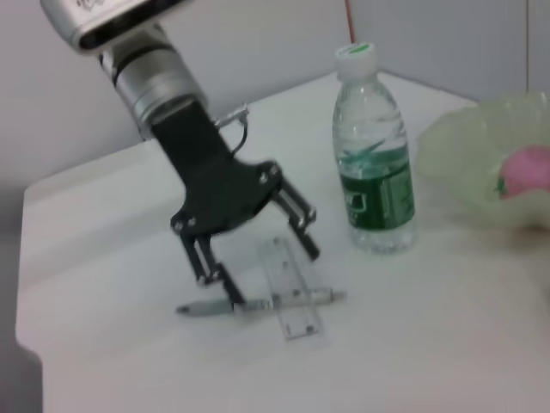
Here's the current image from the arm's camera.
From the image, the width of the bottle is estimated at 0.06 metres.
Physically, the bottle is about 0.18 metres in length.
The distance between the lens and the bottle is 0.40 metres.
